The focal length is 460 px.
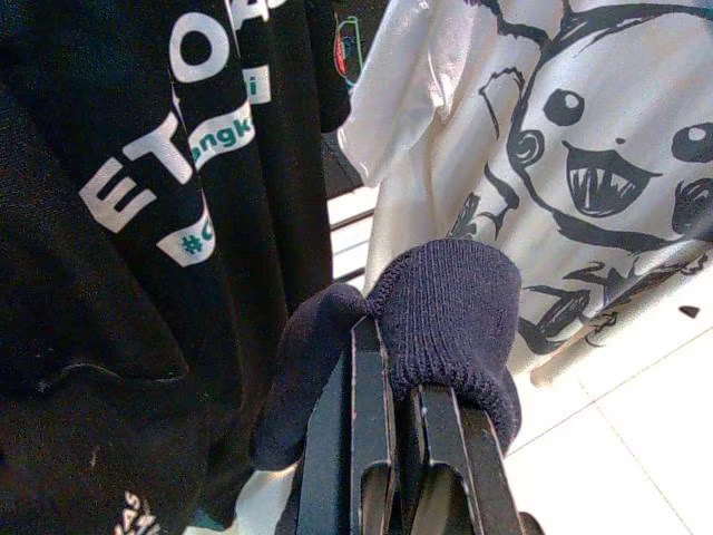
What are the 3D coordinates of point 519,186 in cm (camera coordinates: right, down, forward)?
(17.6, -8.3, 48.3)

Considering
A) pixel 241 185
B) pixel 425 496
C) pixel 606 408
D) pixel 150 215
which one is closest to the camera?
pixel 425 496

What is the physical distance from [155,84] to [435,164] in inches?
15.74

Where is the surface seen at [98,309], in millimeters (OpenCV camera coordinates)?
(-108, 19, 191)

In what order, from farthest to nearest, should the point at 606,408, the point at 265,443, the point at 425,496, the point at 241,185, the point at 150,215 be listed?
the point at 606,408
the point at 241,185
the point at 150,215
the point at 265,443
the point at 425,496

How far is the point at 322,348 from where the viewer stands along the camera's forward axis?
123mm

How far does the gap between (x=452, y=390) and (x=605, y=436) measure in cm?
98.2

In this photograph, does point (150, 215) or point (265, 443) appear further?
point (150, 215)

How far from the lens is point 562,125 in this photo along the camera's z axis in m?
0.414

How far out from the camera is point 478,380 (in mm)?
79

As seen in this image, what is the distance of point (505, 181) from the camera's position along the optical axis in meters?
0.491

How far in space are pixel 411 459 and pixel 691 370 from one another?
115.8 cm

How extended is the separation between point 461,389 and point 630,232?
422 millimetres

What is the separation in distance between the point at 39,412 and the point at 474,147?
44.6cm

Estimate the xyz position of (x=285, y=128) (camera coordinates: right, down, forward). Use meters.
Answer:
(-0.052, -0.101, 0.339)

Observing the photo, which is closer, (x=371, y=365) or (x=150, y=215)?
(x=371, y=365)

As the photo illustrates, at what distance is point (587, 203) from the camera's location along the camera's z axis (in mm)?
440

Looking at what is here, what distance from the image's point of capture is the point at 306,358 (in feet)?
0.415

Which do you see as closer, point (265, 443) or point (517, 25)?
point (265, 443)

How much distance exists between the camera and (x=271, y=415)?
0.452 ft

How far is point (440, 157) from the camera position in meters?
0.534

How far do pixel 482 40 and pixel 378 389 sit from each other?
42.5 centimetres

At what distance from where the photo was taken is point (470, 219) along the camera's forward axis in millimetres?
549
